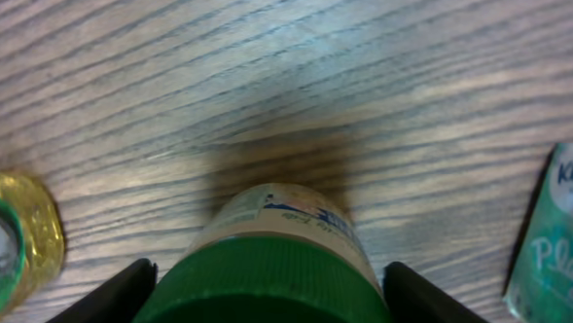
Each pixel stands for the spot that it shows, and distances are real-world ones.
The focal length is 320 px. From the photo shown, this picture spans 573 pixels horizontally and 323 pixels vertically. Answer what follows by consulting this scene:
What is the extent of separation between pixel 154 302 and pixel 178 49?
0.340 ft

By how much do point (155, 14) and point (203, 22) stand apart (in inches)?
0.83

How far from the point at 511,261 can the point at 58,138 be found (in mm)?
209

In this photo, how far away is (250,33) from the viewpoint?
0.129m

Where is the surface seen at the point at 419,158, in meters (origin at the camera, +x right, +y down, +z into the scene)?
(0.056, -0.001, 0.134)

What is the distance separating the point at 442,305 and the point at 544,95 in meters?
0.109

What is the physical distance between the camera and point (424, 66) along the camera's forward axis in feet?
0.421

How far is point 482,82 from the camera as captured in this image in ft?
0.421

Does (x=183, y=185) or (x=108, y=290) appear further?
(x=183, y=185)

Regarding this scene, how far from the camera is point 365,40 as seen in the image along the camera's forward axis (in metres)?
0.128

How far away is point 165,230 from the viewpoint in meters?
0.144

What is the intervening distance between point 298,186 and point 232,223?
0.169 ft

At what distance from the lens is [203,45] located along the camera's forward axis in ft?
0.429

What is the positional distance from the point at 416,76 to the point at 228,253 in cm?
10.4

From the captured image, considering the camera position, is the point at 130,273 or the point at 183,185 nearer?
the point at 130,273

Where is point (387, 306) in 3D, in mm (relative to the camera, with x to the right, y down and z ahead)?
(27, 38, 83)

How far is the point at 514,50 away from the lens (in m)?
0.126

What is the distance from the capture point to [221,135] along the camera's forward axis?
0.136 meters

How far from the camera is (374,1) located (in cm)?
12.5

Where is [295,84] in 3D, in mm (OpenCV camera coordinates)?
(4, -32, 132)
